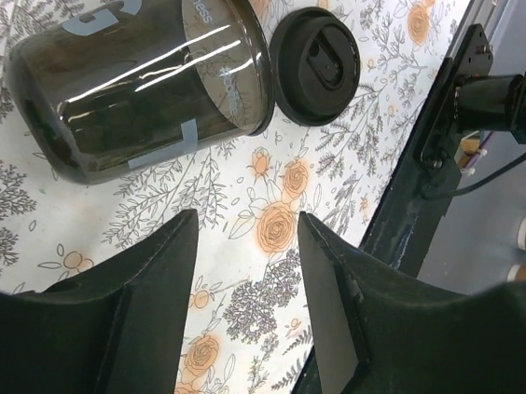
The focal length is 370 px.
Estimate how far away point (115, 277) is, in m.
0.081
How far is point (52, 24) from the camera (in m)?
0.178
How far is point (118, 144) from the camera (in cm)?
13.9
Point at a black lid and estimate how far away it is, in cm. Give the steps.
Location: (315, 56)
Opposite edges: (309, 7), (322, 124)
Size in pixels = √((322 - 309)² + (124 - 7)²) = 118 px
Actual size ≈ 8.7 cm
Depth = focal length · actual size / size in pixels = 370 · 8.7 / 118 = 27.3 cm
